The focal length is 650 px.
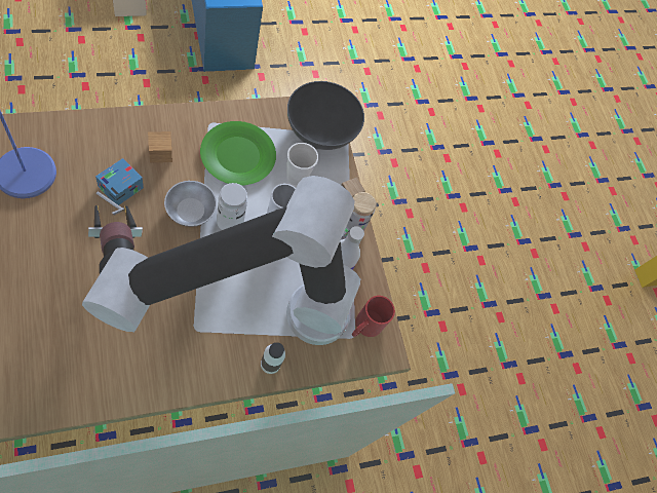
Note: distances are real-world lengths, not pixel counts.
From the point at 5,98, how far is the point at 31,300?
1391mm

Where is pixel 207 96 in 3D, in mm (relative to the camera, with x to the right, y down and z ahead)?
(-486, -606, 2600)

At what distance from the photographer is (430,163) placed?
8.767 feet

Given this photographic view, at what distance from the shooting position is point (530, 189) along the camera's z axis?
8.908 ft

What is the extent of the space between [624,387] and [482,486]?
0.688 metres

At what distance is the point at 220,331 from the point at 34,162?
58.1 centimetres

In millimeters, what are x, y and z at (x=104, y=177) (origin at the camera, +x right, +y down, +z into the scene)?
(-508, -157, 1455)

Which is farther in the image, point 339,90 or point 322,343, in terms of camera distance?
point 339,90

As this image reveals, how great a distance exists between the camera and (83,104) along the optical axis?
2.472m

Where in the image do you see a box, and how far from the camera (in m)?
[119, 182], 1.457 m

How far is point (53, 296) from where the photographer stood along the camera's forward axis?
53.84 inches

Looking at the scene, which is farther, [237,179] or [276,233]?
[237,179]

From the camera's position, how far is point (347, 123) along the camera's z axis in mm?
1685

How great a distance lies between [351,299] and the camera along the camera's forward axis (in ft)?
4.405

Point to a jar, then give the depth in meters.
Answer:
(231,205), 1.395 meters

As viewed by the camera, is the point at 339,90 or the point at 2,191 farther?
the point at 339,90

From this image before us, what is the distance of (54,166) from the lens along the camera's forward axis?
1.479 metres

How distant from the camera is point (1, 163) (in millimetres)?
1452

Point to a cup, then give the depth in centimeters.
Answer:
(302, 159), 159.0 centimeters

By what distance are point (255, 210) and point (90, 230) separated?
398 millimetres

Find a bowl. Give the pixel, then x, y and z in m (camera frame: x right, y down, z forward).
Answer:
(324, 115), at (-0.010, -0.343, 1.701)
